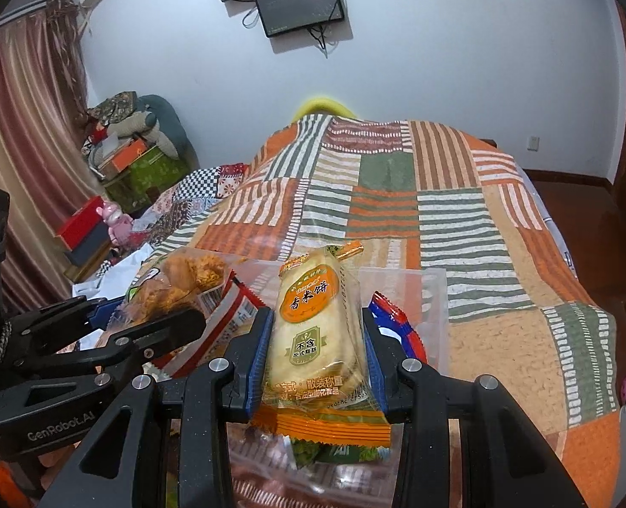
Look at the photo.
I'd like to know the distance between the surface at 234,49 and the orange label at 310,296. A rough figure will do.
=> My estimate is 60 inches.
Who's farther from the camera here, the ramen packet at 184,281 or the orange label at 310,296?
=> The ramen packet lies farther out.
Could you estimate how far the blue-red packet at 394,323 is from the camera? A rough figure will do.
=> The blue-red packet at 394,323 sits about 7 inches away.
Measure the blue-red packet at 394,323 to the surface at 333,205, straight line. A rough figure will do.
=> Roughly 12 inches in a straight line.
